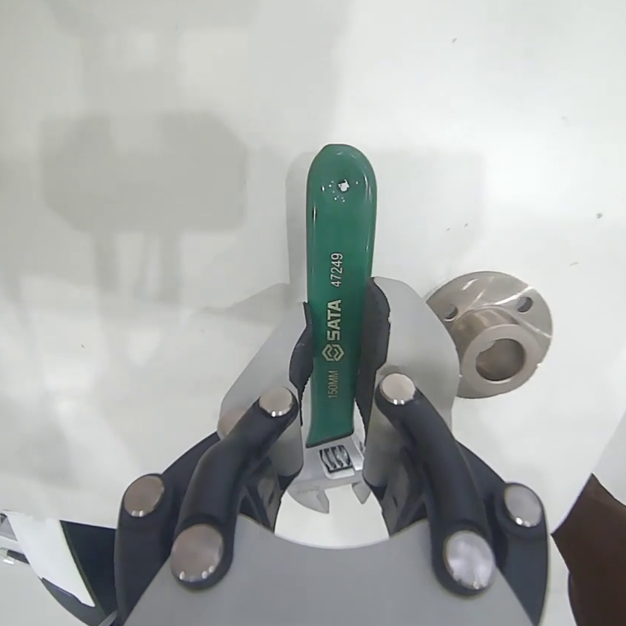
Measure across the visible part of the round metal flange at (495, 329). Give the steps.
True span ≈ 4.8 cm
Edge pixels: (476, 272), (515, 387)
Span in pixels = sqrt((515 - 476)^2 + (387 - 272)^2) = 121 px
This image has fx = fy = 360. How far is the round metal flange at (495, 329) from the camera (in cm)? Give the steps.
Depth = focal length * true span / span in pixels = 360 * 4.8 / 121 = 14.3 cm
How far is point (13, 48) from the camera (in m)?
0.113
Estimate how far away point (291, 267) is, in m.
0.144
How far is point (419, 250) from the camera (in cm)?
14.1
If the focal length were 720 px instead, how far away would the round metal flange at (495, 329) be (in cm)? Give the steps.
Depth = focal length * true span / span in pixels = 720 * 4.8 / 121 = 28.6 cm
